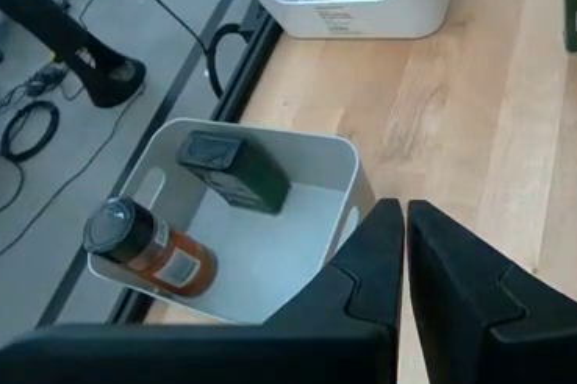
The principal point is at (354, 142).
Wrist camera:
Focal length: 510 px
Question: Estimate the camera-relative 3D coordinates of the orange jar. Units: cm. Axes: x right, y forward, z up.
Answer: (-15.3, 34.3, -6.5)

